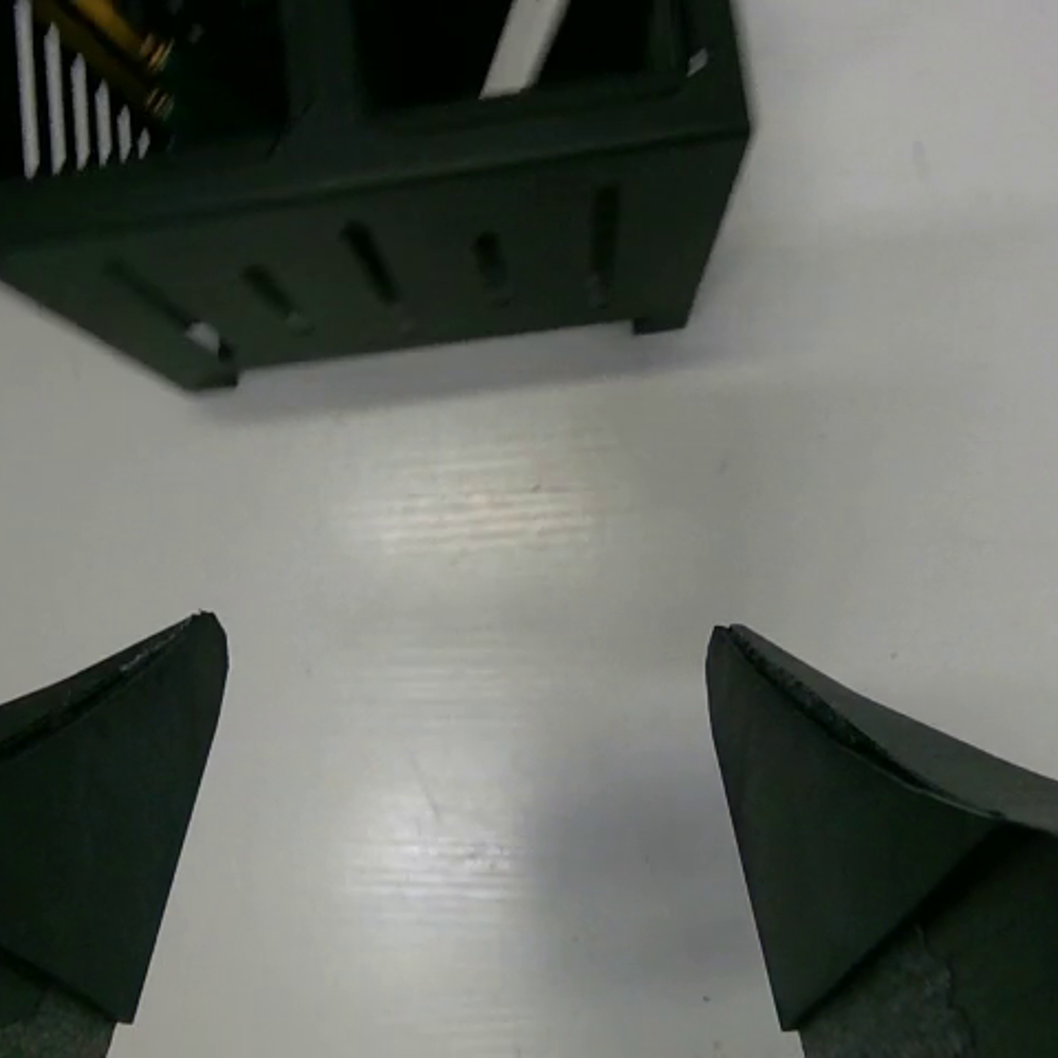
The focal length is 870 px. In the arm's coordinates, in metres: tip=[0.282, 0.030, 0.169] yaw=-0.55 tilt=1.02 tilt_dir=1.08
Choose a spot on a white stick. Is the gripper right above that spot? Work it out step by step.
White stick: at (516, 49)
Where the gripper would land: (528, 644)
Gap right in the picture ≈ 0.002 m
Gap up in the picture ≈ 0.163 m
Picture right, in the arm's axes = (cos(yaw), sin(yaw)) = (cos(-0.55), sin(-0.55)) = (0.853, -0.523)
Picture up, in the arm's axes = (-sin(yaw), cos(yaw)) = (0.523, 0.853)
Move = gap right × picture right + gap up × picture up = 0.002 × (0.853, -0.523) + 0.163 × (0.523, 0.853) = (0.087, 0.138) m
Goal = tip + move = (0.282, 0.030) + (0.087, 0.138) = (0.369, 0.168) m
Length of the move = √(0.087² + 0.138²) = 0.163 m
Lined up (within 0.02 m)? 0.163 ≥ 0.02, so no
